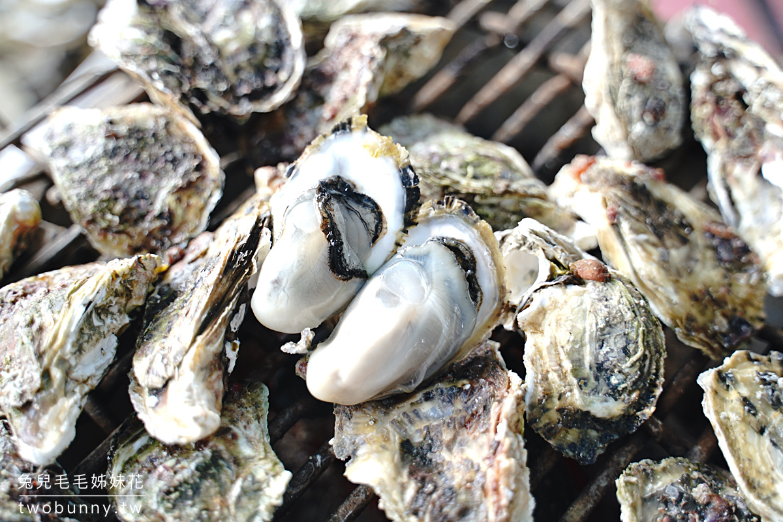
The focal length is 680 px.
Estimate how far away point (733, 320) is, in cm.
21.8
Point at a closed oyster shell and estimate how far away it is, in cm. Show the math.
Location: (669, 250)
Edge pixels: (574, 160), (752, 332)
Size in pixels = √((752 − 574)² + (332 − 160)²) = 248 px
Actual size ≈ 8.1 cm
Distance from the camera = focal length × actual size ÷ size in pixels = 680 × 8.1 ÷ 248 = 22.2 cm
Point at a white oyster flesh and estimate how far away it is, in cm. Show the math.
Location: (333, 226)
Edge pixels: (277, 330), (382, 136)
Size in pixels = √((382 − 277)² + (330 − 136)²) = 221 px
Actual size ≈ 6.2 cm
Distance from the camera = focal length × actual size ÷ size in pixels = 680 × 6.2 ÷ 221 = 19.1 cm
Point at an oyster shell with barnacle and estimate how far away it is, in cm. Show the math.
Location: (196, 329)
Edge pixels: (156, 438), (257, 196)
Size in pixels = √((257 − 156)² + (438 − 196)²) = 262 px
Actual size ≈ 6.9 cm
Distance from the camera = focal length × actual size ÷ size in pixels = 680 × 6.9 ÷ 262 = 17.9 cm
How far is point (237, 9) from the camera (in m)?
0.251
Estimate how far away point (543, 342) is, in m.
0.190
